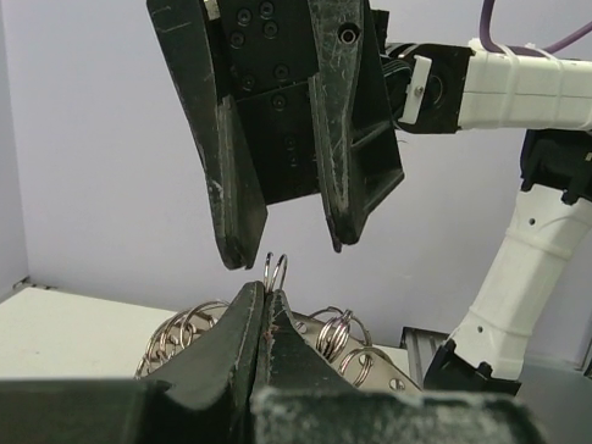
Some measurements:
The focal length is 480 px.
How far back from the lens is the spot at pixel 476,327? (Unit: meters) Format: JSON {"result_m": 0.493}
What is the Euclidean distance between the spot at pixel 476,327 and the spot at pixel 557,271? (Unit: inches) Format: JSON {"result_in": 3.7}
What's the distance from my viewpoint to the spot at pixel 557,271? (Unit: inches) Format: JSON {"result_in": 18.6}
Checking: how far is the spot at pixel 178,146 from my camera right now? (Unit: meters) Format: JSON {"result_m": 0.808}
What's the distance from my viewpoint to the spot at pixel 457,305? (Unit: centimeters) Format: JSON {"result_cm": 81.4}
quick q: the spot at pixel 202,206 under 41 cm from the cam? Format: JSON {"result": false}
